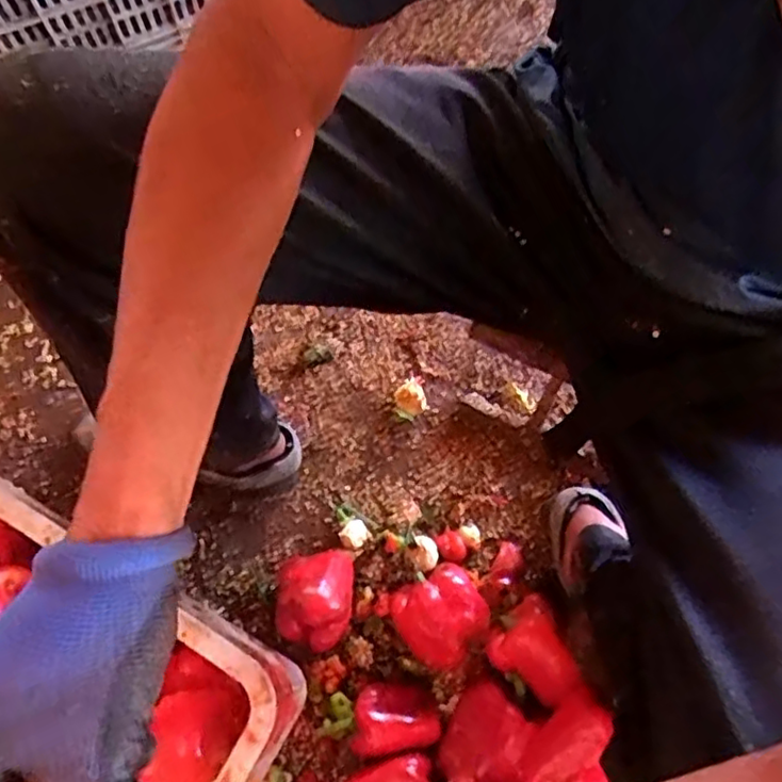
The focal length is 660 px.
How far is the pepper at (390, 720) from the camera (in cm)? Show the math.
Edge pixels: (354, 720), (441, 720)
True span ~ 9.3 cm
Span in pixels = 441 - 354 = 87 px
Depth = focal length * true span / span in pixels = 660 * 9.3 / 87 = 70.6 cm
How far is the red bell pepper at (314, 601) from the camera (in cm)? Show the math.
Edge pixels: (315, 553), (315, 653)
True span ~ 11.0 cm
Span in pixels = 653 - 553 = 100 px
Depth = focal length * true span / span in pixels = 660 * 11.0 / 100 = 72.6 cm
